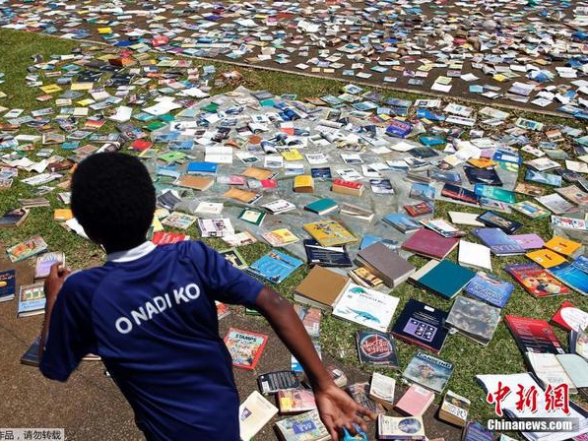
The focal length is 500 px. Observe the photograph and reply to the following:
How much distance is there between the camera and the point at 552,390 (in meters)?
3.28

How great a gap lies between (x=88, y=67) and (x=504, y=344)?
7.60m

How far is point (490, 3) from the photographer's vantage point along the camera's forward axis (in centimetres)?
1224

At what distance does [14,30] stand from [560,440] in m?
11.3

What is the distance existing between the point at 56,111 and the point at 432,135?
517 cm

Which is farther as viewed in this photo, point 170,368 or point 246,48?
point 246,48

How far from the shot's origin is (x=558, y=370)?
135 inches

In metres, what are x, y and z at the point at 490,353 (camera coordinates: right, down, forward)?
(1.41, 0.95, 3.58)

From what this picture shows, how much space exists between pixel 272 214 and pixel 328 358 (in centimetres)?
185

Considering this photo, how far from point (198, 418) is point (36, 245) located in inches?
130

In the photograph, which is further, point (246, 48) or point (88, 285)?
point (246, 48)

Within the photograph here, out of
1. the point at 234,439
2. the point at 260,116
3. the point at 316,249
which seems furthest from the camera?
the point at 260,116

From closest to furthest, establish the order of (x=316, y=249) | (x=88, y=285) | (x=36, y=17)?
(x=88, y=285)
(x=316, y=249)
(x=36, y=17)

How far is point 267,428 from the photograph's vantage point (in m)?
3.06

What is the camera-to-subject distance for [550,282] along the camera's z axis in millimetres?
4224

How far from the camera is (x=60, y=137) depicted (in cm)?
629

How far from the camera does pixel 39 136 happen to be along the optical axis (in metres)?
6.33

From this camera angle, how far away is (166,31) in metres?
10.0

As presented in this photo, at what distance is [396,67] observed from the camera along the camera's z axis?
852cm

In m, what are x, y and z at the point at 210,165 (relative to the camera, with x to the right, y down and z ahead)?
(-0.95, -0.62, 5.63)

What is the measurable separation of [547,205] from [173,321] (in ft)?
15.3

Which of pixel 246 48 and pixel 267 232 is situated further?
pixel 246 48

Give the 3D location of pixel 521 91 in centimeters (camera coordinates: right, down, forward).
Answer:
(347, -198, 766)
